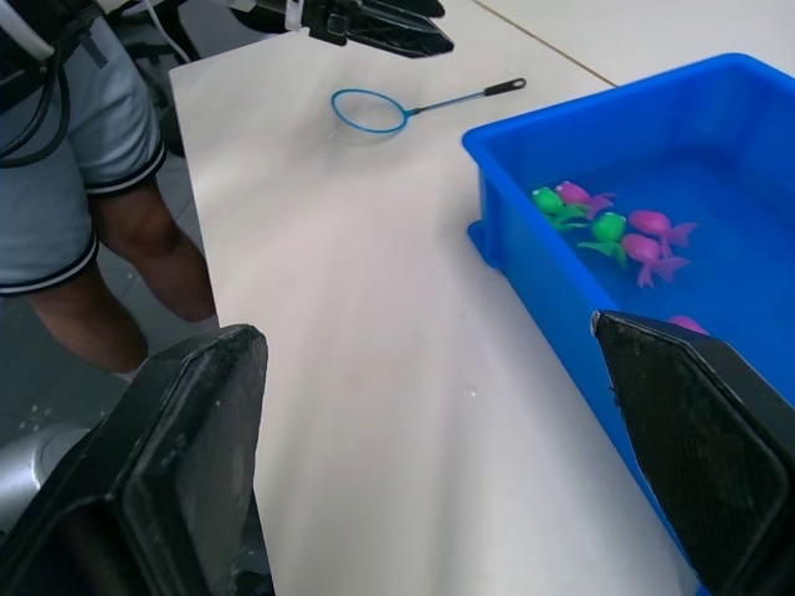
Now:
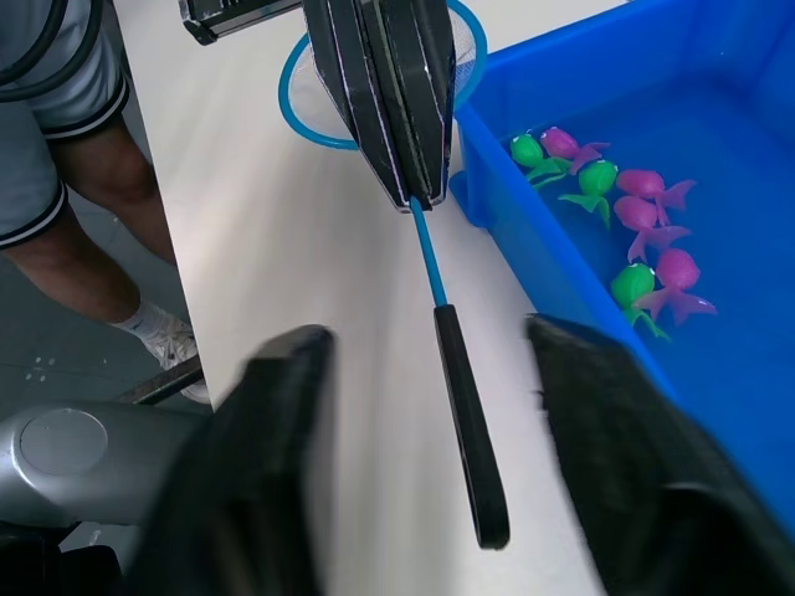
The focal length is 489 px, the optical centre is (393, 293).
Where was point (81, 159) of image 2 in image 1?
[113, 213]
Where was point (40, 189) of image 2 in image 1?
[77, 237]
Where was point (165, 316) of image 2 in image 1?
hidden
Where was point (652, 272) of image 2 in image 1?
moved
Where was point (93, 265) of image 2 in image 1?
[109, 314]
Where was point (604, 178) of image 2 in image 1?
[614, 228]
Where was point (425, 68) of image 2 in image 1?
moved
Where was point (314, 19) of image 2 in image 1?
moved
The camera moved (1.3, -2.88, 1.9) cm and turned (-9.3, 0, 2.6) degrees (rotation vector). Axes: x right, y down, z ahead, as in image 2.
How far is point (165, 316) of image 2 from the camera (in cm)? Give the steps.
Same point in image 1: hidden, so can't triangulate
Depth ≈ 94.4 cm
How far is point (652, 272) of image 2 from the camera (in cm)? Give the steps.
Same point in image 1: it moved, so can't triangulate
Depth ≈ 22.1 cm
